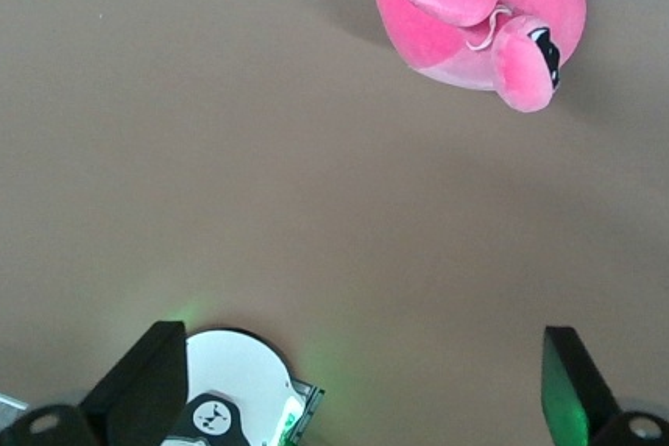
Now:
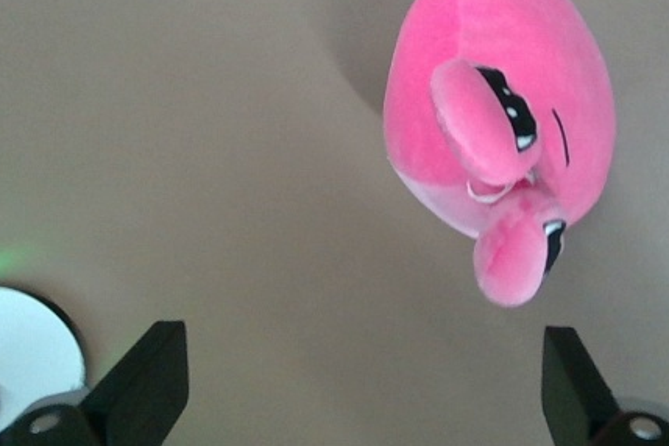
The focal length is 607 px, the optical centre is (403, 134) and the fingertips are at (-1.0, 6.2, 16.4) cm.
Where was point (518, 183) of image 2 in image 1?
[497, 18]
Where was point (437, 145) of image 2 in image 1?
[430, 26]
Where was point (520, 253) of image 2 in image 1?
[521, 63]
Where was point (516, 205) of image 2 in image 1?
[502, 32]
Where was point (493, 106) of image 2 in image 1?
out of view
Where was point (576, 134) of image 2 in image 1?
out of view
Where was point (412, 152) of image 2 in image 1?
[419, 46]
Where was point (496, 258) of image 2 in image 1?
[506, 75]
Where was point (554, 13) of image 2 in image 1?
out of view
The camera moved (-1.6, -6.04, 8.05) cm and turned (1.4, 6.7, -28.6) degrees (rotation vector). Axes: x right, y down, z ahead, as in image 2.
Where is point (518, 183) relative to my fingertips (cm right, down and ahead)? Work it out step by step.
In image 1: (497, 18)
Lens distortion: small
With the camera's turn undone = (497, 18) rotated by (-1.4, -6.7, 28.6) degrees = (467, 75)
Shift in y = 75 - 183 = -108 px
Pixels from centre = 75 - 134 = -59 px
Depth = (focal length * move down - pixels from centre * move ahead) / shift = (607 * (-6.04) - (-59) * 8.05) / (-108) = (-3666.28 - (-474.95)) / (-108) = -3191.33 / (-108) = 29.5 cm
Right of the camera = (x - centre x) * depth / focal length = (518 - 403) * 29.5 / 607 = 5.6 cm
Down from the camera = (y - centre y) * depth / focal length = (183 - 134) * 29.5 / 607 = 2.4 cm
Offset = (right, down, depth) - fingertips = (5.6, 2.4, 29.5) - (-1.0, 6.2, 16.4) = (6.6, -3.8, 13.1) cm
Between the fingers? no
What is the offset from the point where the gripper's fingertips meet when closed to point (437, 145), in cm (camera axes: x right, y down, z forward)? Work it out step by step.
In image 1: (430, 26)
Lens distortion: small
With the camera's turn undone = (430, 26) rotated by (-1.4, -6.7, 28.6) degrees = (406, 50)
Shift in y = 50 - 145 = -95 px
Pixels from centre = 50 - 134 = -84 px
Depth = (focal length * move down - pixels from centre * move ahead) / shift = (607 * (-6.04) - (-84) * 8.05) / (-95) = (-3666.28 - (-676.2)) / (-95) = -2990.08 / (-95) = 31.5 cm
Right of the camera = (x - centre x) * depth / focal length = (437 - 403) * 31.5 / 607 = 1.8 cm
Down from the camera = (y - centre y) * depth / focal length = (145 - 134) * 31.5 / 607 = 0.6 cm
Offset = (right, down, depth) - fingertips = (1.8, 0.6, 31.5) - (-1.0, 6.2, 16.4) = (2.8, -5.6, 15.1) cm
Between the fingers? no
